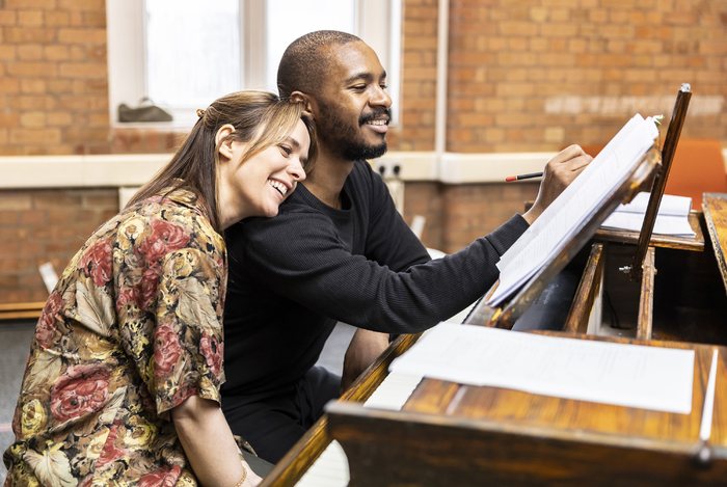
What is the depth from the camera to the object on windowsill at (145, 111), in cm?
356.8
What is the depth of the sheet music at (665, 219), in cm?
174.2
